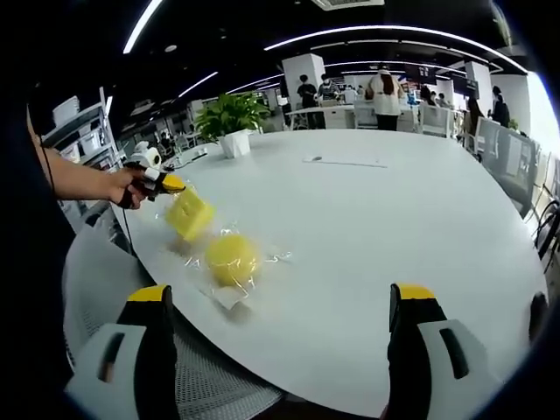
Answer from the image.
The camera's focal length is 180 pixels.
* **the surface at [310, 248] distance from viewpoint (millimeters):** 287
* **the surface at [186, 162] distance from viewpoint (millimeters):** 1135
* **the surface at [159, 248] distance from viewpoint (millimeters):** 360
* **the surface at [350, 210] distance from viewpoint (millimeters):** 348
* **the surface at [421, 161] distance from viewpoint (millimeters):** 477
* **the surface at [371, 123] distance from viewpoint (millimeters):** 2775
